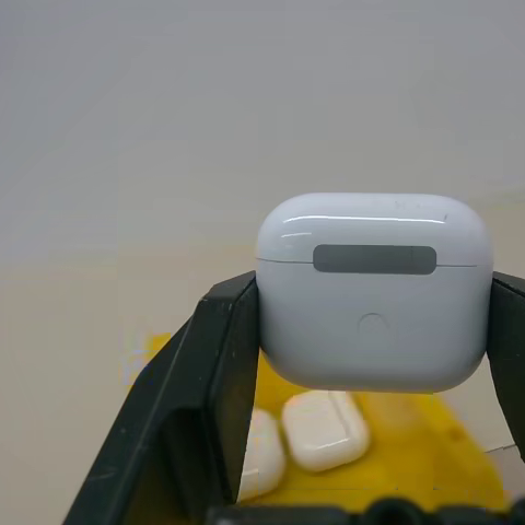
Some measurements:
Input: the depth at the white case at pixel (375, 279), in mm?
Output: 86 millimeters or so.
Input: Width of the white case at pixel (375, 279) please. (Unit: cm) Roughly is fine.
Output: Around 5 centimeters, I'd say.
